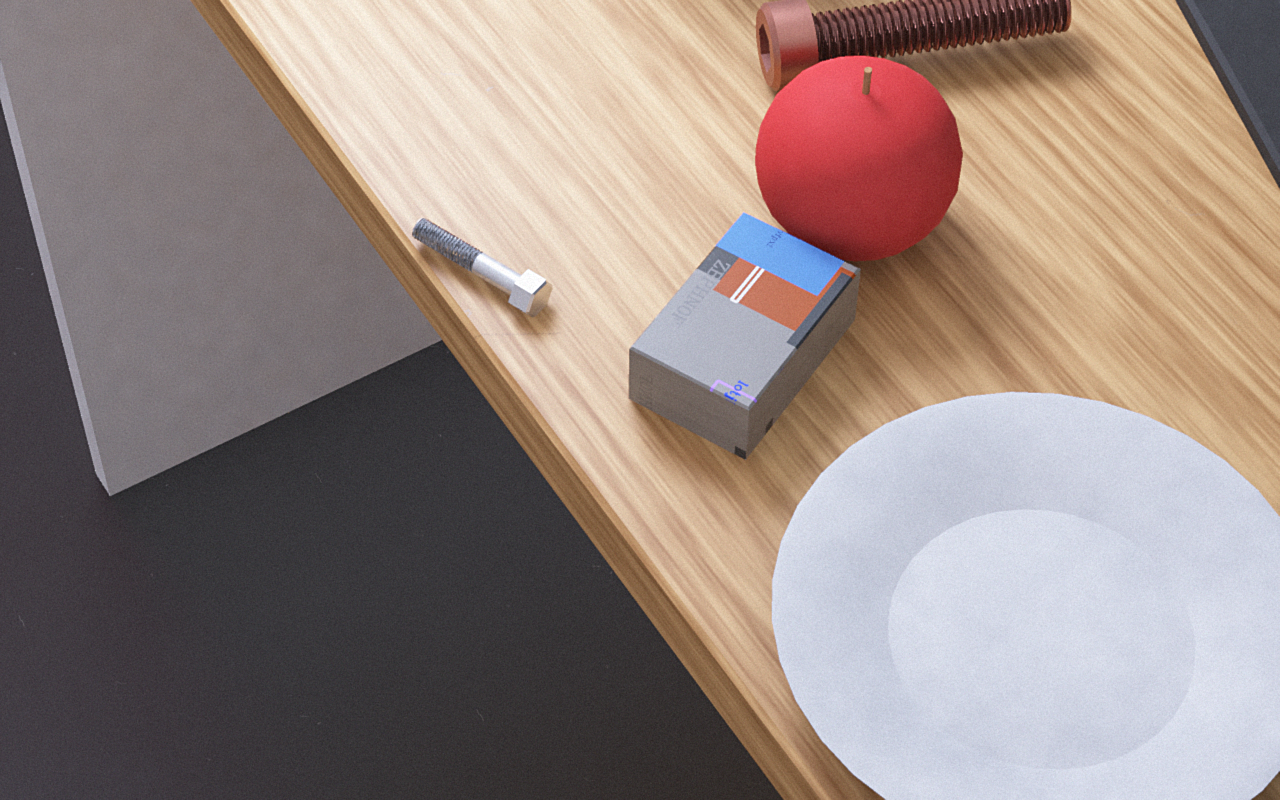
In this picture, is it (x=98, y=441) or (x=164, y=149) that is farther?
(x=98, y=441)

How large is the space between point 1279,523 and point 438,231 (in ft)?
0.943

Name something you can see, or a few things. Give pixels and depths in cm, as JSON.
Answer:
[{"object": "bolt", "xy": [892, 29], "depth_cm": 94.4}]

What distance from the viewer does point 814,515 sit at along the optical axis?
825mm

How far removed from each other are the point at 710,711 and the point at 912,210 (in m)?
0.728

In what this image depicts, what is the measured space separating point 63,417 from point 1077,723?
101.0 centimetres

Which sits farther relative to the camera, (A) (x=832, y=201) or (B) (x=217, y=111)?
(B) (x=217, y=111)

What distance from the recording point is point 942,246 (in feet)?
2.991

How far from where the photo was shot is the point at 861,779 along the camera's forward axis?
0.768m

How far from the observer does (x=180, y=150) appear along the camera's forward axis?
1463 mm

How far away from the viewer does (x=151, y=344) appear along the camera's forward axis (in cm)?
156.4

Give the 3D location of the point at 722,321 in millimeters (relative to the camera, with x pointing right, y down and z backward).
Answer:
(26, -25, -856)

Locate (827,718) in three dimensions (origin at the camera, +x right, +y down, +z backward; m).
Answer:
(0.054, 0.092, -0.781)

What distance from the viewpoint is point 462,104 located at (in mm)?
949

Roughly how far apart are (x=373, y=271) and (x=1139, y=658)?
2.921ft

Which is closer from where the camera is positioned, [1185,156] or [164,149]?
[1185,156]

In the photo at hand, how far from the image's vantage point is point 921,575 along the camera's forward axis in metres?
0.826

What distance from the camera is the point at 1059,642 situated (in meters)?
0.812
